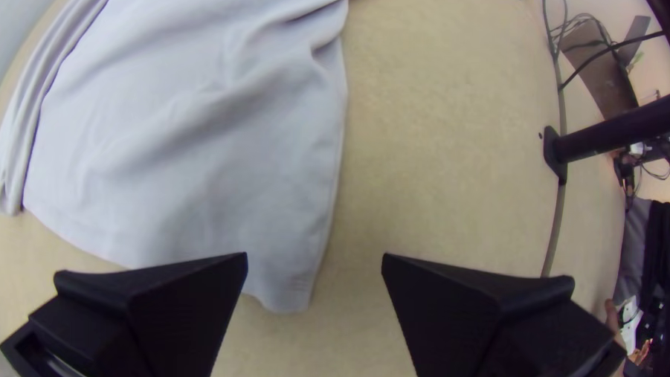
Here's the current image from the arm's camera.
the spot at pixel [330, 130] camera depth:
16 centimeters.
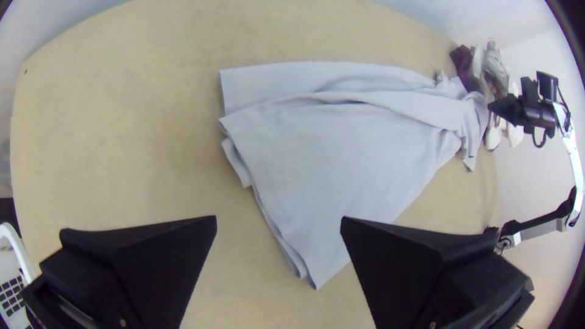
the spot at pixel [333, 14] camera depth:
25 centimeters.
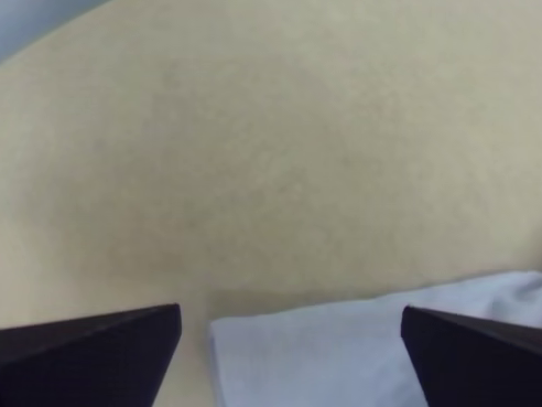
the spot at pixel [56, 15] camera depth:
19 centimeters.
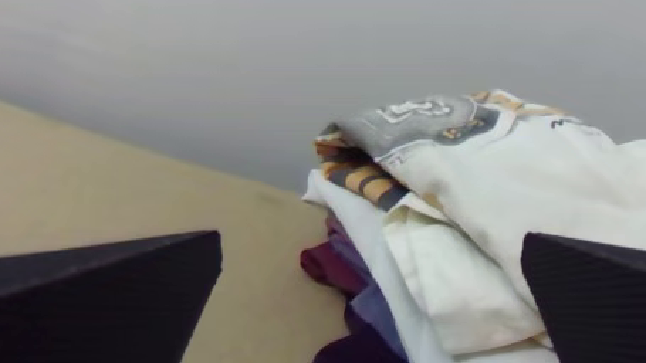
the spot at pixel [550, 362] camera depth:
21 centimeters.
